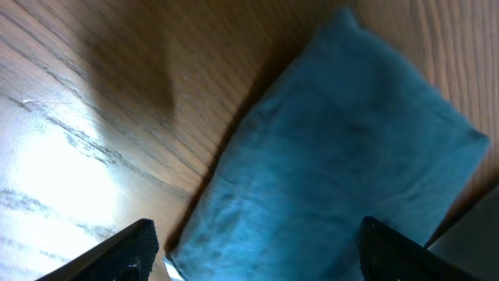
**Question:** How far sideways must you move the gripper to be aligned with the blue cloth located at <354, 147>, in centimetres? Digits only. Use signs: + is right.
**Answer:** 7.9

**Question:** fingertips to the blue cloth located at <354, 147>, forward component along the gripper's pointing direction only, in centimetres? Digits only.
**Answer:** 10.0

